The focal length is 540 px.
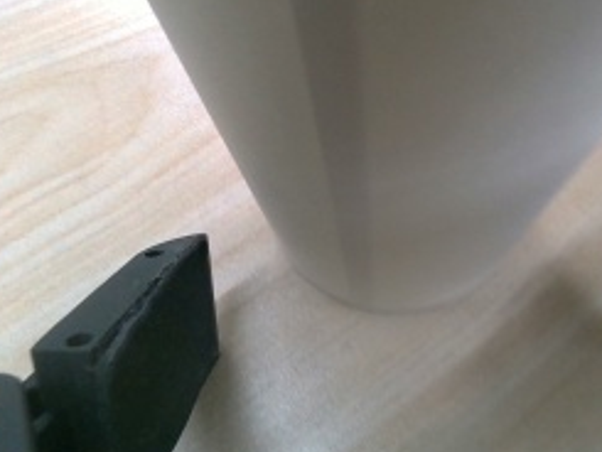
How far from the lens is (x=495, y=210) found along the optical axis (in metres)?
0.07

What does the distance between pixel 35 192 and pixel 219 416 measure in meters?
0.07

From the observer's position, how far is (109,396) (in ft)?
0.20

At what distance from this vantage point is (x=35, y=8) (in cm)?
16.2

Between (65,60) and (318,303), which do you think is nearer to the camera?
(318,303)

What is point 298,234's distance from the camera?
0.09 metres

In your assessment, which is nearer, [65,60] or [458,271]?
[458,271]

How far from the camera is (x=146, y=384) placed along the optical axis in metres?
0.07

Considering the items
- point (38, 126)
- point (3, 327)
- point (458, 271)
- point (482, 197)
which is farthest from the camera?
point (38, 126)

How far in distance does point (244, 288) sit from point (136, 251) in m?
0.03

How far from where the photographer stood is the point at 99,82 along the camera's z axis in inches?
5.71

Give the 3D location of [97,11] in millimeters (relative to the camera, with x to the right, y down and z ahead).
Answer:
(-57, -61, 159)

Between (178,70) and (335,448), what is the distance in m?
0.10

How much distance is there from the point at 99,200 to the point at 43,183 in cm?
1.5

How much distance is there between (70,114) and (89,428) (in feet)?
0.32

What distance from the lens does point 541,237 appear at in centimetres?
10.9

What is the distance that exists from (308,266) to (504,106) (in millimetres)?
55

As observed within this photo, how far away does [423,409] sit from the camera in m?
0.10

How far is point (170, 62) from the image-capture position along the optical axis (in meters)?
0.15

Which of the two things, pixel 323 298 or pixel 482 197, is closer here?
pixel 482 197

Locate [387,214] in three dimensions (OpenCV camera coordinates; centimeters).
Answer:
(1.2, -0.1, 7.1)

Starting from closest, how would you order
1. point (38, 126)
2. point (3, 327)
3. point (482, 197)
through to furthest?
point (482, 197) → point (3, 327) → point (38, 126)

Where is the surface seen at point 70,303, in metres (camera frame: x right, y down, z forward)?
(-0.046, 0.016, 0.114)
